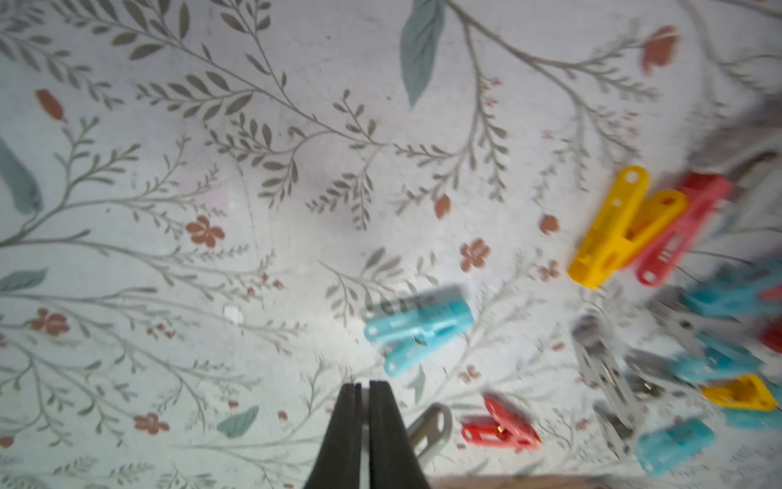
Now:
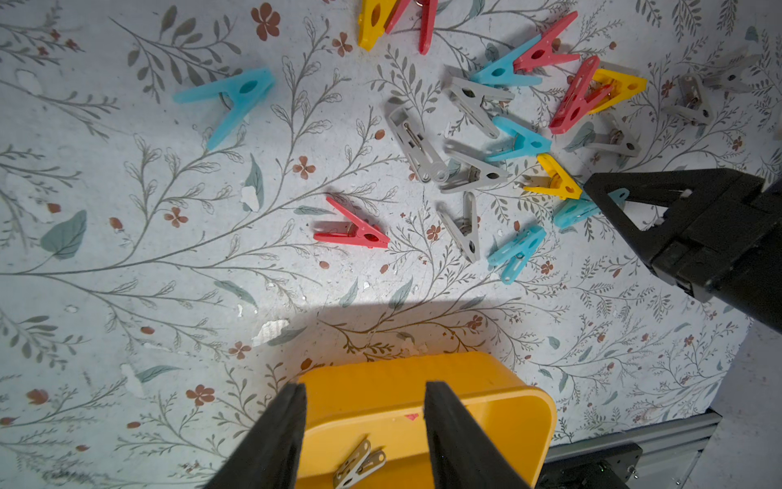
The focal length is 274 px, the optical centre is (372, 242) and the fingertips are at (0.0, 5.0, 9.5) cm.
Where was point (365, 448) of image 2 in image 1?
out of view
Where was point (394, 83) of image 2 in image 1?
[593, 302]
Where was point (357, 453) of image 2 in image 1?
out of view
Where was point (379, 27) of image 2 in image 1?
[610, 270]
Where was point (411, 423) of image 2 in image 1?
out of view
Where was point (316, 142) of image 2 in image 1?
[488, 353]
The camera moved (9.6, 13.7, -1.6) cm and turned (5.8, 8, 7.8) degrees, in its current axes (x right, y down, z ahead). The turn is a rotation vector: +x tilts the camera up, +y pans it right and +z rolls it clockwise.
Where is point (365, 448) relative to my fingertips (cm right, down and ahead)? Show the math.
Same point in image 1: out of view, so can't triangulate
Estimated depth ≈ 25.7 cm
Right of the camera ≈ -0.5 cm
Down from the camera ≈ 18.1 cm
Offset = (right, down, depth) - fingertips = (-0.5, 18.1, 25.7) - (0.0, 5.0, 9.5) = (-0.5, 13.1, 16.2) cm
Would the fingertips close on that exact spot? no
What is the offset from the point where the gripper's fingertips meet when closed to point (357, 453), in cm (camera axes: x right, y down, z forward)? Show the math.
Same point in image 1: out of view, so can't triangulate
Estimated depth ≈ 25.9 cm
Right of the camera ≈ -1.3 cm
Down from the camera ≈ 18.8 cm
Offset = (right, down, depth) - fingertips = (-1.3, 18.8, 25.9) - (0.0, 5.0, 9.5) = (-1.3, 13.8, 16.4) cm
Would the fingertips close on that exact spot? no
